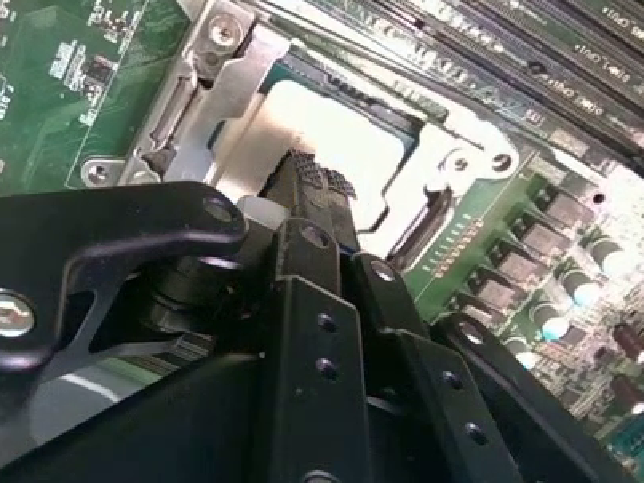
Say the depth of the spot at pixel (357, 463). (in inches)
2.8 in, roughly.
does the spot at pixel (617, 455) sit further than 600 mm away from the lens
No
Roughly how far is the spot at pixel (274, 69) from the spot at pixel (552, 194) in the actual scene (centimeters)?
About 8.4 cm apart.
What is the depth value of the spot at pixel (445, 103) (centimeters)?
16.6 cm.
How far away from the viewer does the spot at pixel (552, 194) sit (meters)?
The depth is 0.179 m.
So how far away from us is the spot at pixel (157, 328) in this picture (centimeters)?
About 10.4 cm from the camera.
